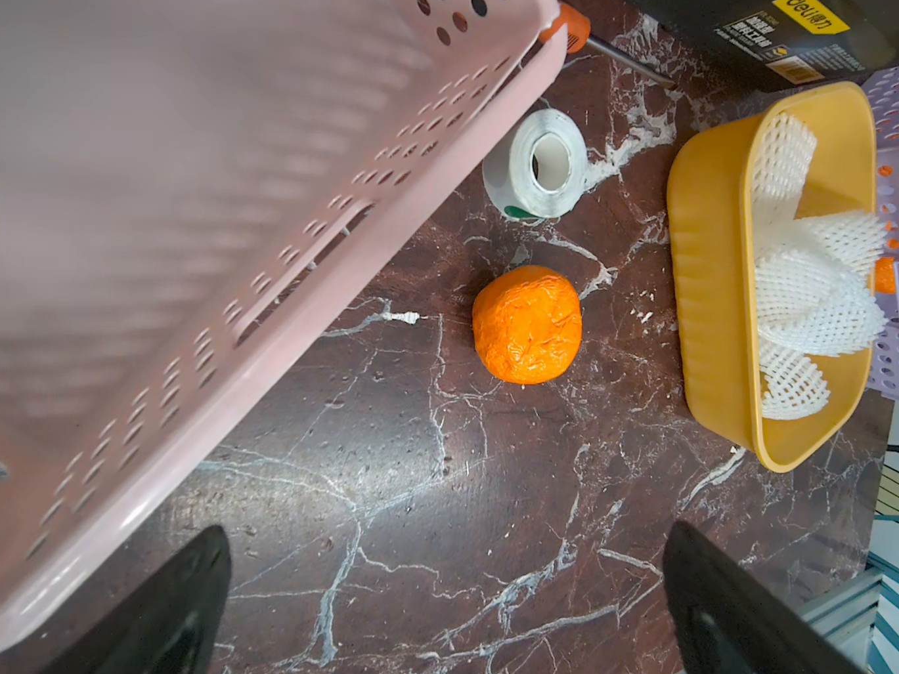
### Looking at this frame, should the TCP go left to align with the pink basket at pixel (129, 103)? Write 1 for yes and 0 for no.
1

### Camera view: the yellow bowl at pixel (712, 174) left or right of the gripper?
right

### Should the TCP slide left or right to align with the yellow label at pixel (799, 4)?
right

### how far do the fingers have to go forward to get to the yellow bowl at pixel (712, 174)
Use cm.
22.0

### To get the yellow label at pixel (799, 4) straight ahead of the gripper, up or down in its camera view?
up

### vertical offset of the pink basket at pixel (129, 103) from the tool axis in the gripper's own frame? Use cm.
up 7.2

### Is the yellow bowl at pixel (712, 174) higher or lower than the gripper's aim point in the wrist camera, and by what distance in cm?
up 2.4

